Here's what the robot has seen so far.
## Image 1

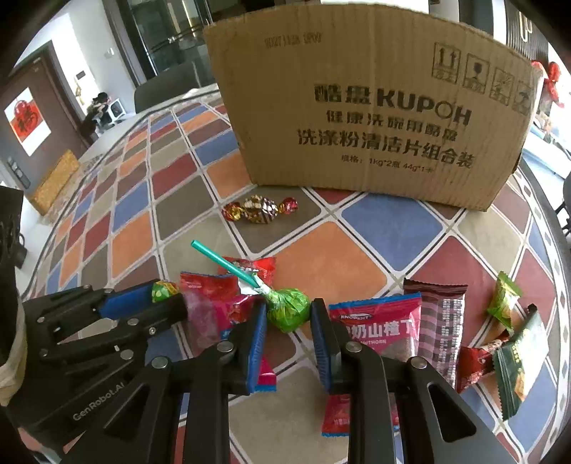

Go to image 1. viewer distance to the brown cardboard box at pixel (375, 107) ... 4.2 inches
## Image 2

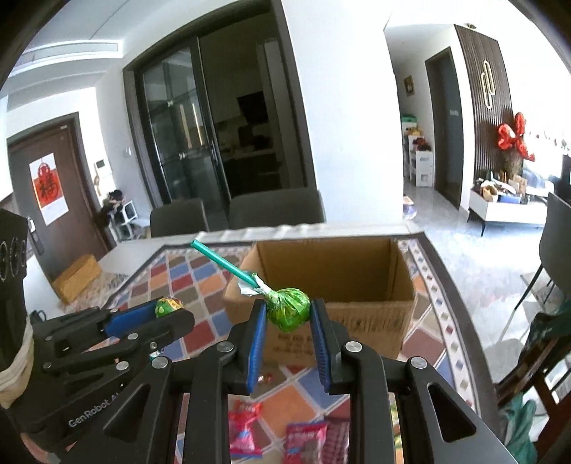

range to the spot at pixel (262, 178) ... 135.0 inches
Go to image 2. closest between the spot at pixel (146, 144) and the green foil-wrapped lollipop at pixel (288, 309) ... The green foil-wrapped lollipop at pixel (288, 309)
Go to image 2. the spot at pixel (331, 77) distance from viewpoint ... 40.5 inches
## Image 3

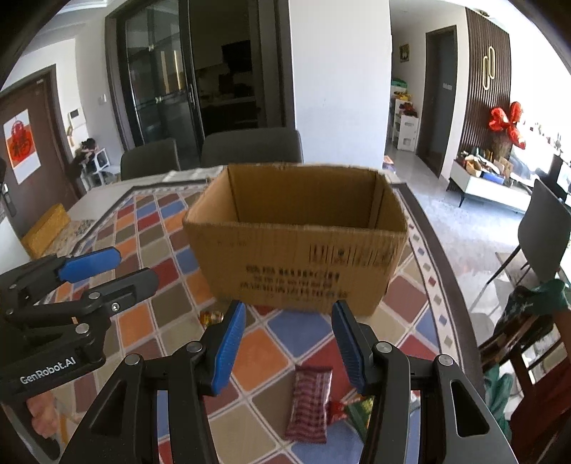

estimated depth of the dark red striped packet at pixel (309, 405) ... 7.6 inches
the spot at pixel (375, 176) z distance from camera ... 11.2 inches
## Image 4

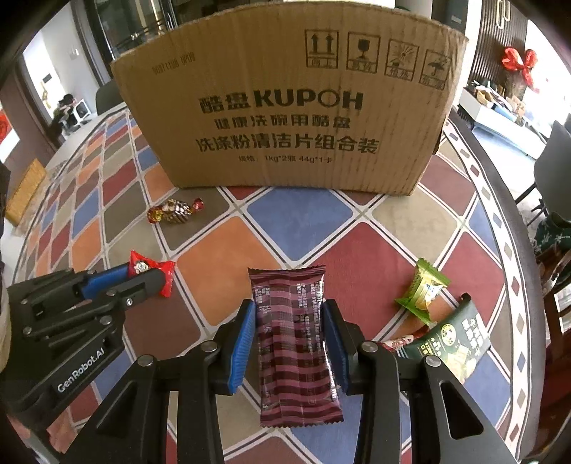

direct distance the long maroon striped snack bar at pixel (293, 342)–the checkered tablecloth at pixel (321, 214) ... 4.1 inches
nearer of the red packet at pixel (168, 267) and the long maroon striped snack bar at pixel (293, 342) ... The long maroon striped snack bar
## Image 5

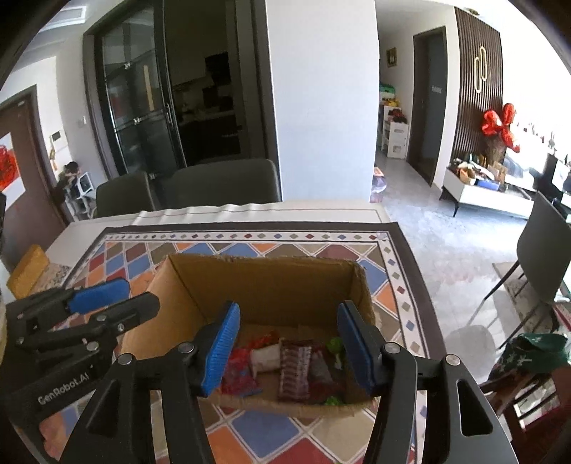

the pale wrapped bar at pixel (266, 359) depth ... 10.3 inches
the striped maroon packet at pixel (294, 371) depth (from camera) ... 9.6 inches
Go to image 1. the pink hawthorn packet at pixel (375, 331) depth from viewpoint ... 4.1 inches
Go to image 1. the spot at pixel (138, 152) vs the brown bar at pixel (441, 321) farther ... The spot at pixel (138, 152)
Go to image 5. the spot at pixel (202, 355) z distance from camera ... 2.9 inches
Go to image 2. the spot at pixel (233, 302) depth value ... 9.8 inches
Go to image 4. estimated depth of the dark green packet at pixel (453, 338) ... 3.8 inches
